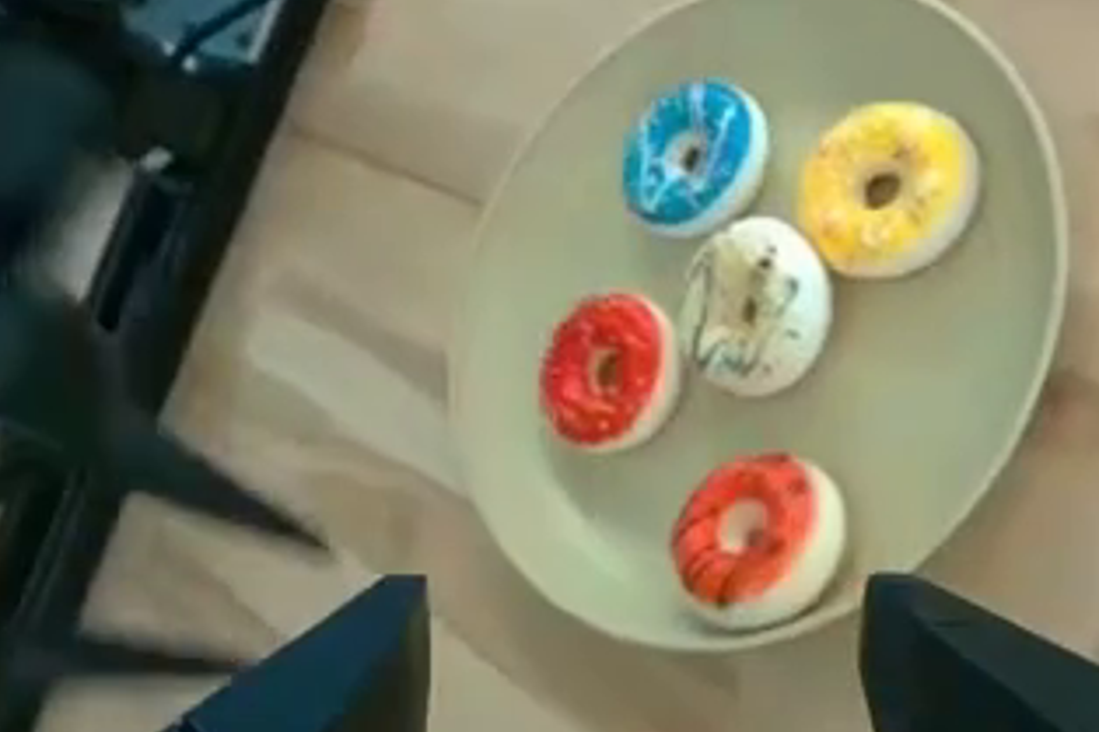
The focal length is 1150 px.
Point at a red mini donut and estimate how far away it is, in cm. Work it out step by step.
Pixel: (610, 383)
Edge pixels: (610, 295), (610, 450)
Size in pixels = 450 - 295 = 155 px
Actual size ~ 4.8 cm
Depth = focal length * actual size / size in pixels = 1150 * 4.8 / 155 = 35.6 cm
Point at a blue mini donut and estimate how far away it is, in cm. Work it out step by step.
Pixel: (694, 155)
Edge pixels: (640, 215), (754, 101)
Size in pixels = sqrt((754 - 640)**2 + (215 - 101)**2) = 161 px
Actual size ~ 4.8 cm
Depth = focal length * actual size / size in pixels = 1150 * 4.8 / 161 = 34.3 cm
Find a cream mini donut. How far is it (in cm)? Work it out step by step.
Pixel: (757, 292)
Edge pixels: (756, 218), (756, 394)
Size in pixels = 394 - 218 = 176 px
Actual size ~ 4.9 cm
Depth = focal length * actual size / size in pixels = 1150 * 4.9 / 176 = 32.0 cm
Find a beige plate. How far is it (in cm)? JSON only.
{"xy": [904, 415], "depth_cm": 30.4}
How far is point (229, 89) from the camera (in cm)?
51.3
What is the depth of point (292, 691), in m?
0.080
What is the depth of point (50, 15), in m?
0.446
